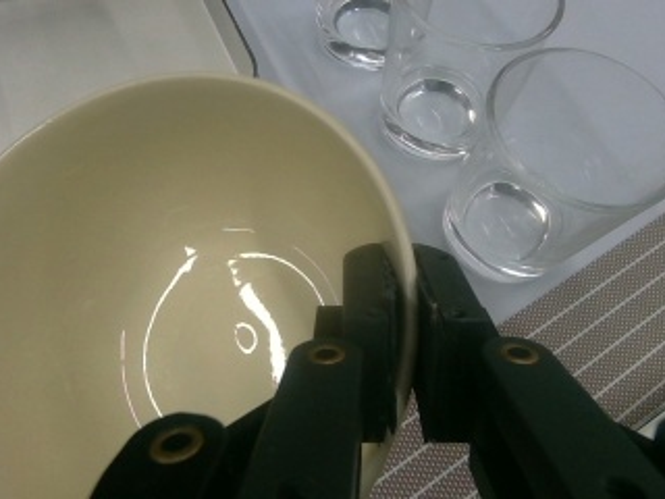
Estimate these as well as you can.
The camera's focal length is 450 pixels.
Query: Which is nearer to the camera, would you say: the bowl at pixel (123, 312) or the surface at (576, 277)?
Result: The bowl at pixel (123, 312)
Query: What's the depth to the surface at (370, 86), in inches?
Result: 10.6in
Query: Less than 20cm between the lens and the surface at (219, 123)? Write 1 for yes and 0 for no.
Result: 1
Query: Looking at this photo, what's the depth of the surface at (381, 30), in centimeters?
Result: 28.2cm
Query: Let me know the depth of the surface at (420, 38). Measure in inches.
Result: 7.1in
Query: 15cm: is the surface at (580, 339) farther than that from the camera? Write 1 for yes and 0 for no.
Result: 1
